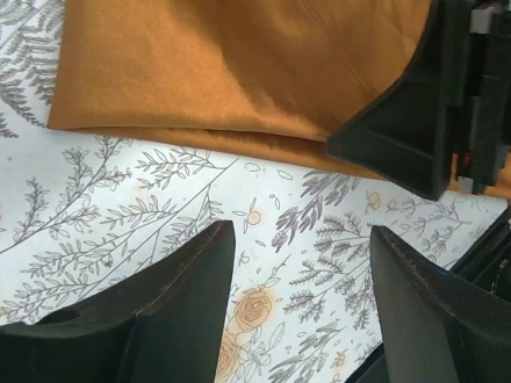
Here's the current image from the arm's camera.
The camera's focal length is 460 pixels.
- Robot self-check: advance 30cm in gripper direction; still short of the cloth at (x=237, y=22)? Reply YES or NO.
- NO.
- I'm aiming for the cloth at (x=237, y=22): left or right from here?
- It's left for the cloth at (x=237, y=22).
